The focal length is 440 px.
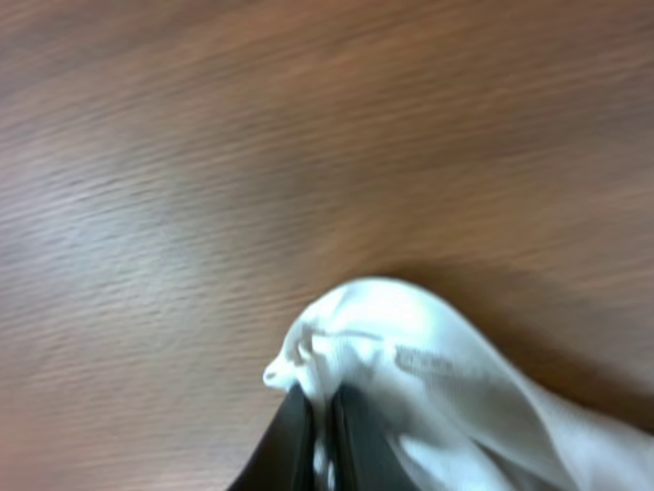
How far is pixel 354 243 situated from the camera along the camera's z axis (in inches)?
3.63

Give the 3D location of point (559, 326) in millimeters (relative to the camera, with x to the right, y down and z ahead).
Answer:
(46, 16, 86)

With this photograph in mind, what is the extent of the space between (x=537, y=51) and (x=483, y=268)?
42mm

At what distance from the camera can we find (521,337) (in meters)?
0.088

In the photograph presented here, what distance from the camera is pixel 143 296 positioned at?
4.12 inches

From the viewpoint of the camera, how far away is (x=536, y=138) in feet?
0.270

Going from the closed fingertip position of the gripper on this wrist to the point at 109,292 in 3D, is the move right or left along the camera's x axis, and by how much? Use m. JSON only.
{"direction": "left", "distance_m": 0.053}

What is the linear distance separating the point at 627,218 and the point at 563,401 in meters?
0.037

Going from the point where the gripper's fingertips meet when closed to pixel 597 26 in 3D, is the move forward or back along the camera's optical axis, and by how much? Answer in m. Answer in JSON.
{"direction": "back", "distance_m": 0.017}

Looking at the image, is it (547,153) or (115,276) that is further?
(115,276)

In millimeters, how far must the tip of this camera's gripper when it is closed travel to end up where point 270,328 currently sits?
21

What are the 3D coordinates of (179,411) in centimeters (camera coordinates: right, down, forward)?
(-3.6, 4.0, 10.7)

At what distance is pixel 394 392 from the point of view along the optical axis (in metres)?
0.090

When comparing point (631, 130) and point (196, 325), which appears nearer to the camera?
point (631, 130)

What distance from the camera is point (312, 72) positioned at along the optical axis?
0.089 m

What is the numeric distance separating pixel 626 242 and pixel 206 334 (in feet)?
0.292

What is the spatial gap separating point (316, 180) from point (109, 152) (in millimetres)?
49

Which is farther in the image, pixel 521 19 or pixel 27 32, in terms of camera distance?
pixel 27 32

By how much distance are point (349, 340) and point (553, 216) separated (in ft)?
0.153

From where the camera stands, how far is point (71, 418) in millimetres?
114

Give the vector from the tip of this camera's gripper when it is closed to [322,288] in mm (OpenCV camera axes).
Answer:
(-2, -25, 0)

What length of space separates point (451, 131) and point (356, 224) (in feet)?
0.086

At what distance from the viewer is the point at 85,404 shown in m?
0.113

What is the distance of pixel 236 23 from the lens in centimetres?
9.1

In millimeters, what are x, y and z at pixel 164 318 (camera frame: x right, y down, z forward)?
(-38, 17, 104)
